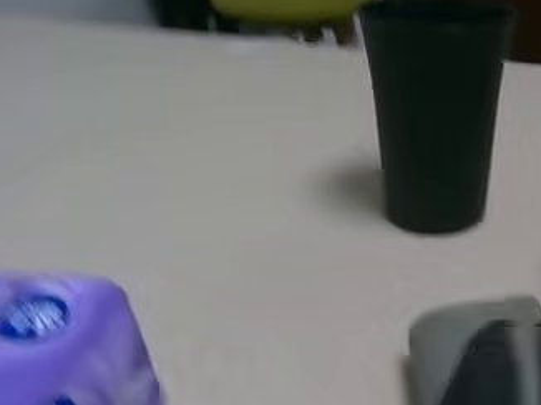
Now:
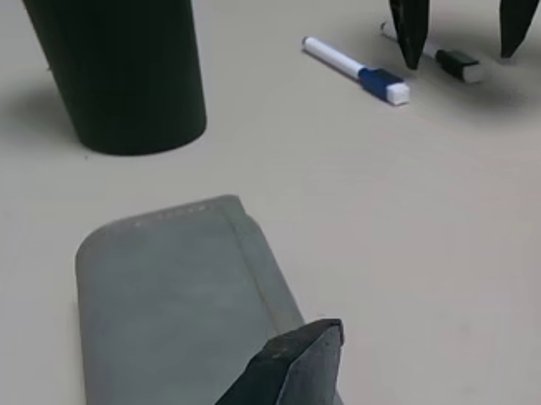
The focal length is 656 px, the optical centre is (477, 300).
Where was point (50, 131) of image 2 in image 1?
[365, 207]
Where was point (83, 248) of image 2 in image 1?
[417, 326]
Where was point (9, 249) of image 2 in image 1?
[342, 308]
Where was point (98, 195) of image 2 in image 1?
[403, 268]
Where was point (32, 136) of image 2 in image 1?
[351, 210]
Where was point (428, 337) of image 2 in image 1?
out of view
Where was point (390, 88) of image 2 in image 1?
out of view
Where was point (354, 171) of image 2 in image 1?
out of view
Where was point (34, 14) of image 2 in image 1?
[383, 125]
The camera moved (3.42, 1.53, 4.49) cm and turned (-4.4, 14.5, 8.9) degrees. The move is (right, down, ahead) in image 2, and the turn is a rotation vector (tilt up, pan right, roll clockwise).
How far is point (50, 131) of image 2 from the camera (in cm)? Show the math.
In image 1: (365, 207)
Lens distortion: small
Corrected for the turn = (365, 207) rotated by (4.4, -14.5, -8.9) degrees = (161, 179)
Parallax in x = 161 − 50 = 111 px
Pixels from centre = 161 − 477 = -316 px
Depth = (focal length × move right − pixels from centre × move ahead) ÷ parallax = (656 × 3.42 − (-316) × 4.49) ÷ 111 = (2243.52 − (-1418.84)) ÷ 111 = 3662.36 ÷ 111 = 33.0 cm
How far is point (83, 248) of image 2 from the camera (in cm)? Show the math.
In image 1: (417, 326)
Lens distortion: small
Corrected for the turn = (417, 326) rotated by (4.4, -14.5, -8.9) degrees = (244, 298)
Parallax in x = 244 − 83 = 161 px
Pixels from centre = 244 − 477 = -233 px
Depth = (focal length × move right − pixels from centre × move ahead) ÷ parallax = (656 × 3.42 − (-233) × 4.49) ÷ 161 = (2243.52 − (-1046.17)) ÷ 161 = 3289.69 ÷ 161 = 20.4 cm
